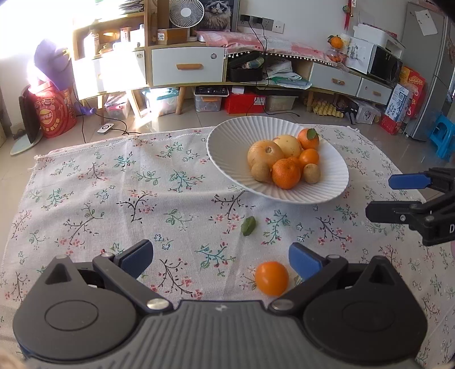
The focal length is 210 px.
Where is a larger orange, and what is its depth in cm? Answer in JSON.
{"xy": [286, 174], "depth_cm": 24.6}
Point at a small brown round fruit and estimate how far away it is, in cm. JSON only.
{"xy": [312, 172], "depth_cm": 26.2}
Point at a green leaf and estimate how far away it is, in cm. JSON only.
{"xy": [248, 224], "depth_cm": 24.6}
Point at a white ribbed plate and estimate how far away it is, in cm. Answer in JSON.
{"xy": [229, 141], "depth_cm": 31.4}
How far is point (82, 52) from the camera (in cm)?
69.5
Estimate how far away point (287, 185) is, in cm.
25.0
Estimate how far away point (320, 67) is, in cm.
101.3
